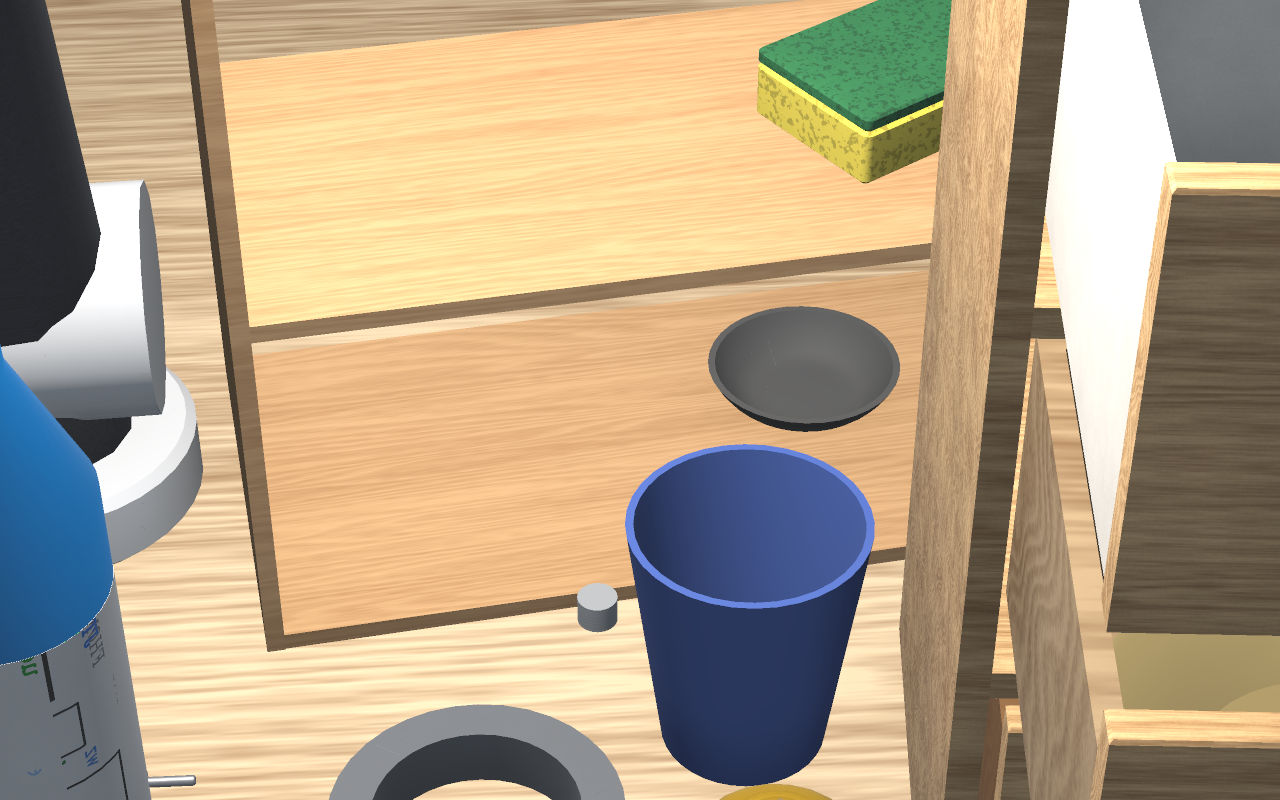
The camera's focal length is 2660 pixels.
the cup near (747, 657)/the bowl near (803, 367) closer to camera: The cup
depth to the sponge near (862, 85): 103cm
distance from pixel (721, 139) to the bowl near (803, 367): 16cm
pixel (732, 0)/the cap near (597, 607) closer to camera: The cap near (597, 607)
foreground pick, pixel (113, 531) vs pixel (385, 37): Pixel (113, 531)
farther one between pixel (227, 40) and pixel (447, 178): Pixel (227, 40)
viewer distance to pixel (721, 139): 105cm
